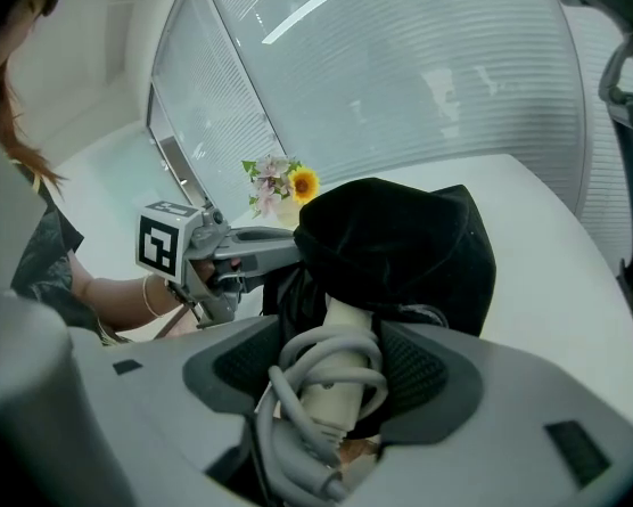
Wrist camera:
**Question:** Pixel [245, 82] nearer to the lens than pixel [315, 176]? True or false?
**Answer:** False

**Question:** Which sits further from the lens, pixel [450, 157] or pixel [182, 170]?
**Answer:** Pixel [182, 170]

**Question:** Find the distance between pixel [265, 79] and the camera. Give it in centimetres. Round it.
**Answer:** ~47 cm

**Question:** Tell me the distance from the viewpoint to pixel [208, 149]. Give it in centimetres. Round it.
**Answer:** ~97 cm

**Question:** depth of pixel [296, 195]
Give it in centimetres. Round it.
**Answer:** ~38 cm

